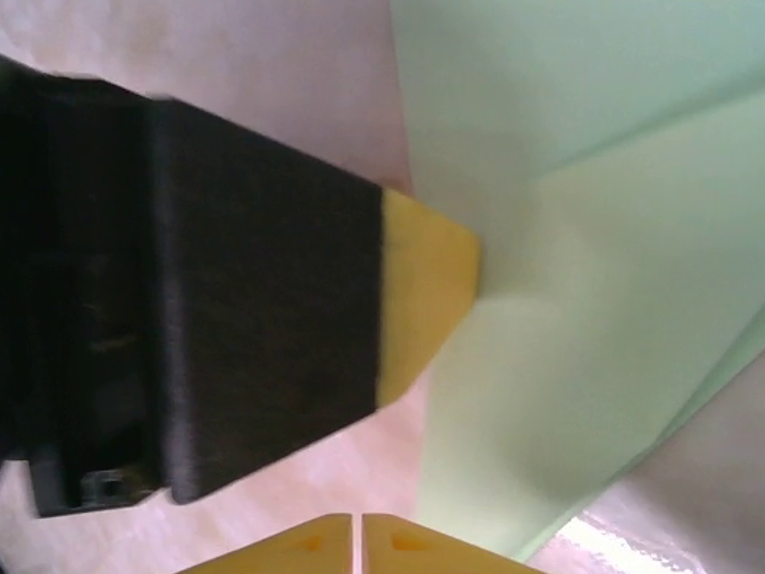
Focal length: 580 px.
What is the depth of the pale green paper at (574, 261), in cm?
10.4
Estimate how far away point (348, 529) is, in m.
0.08
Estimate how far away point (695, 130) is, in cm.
9.2
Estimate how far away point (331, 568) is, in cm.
7.1
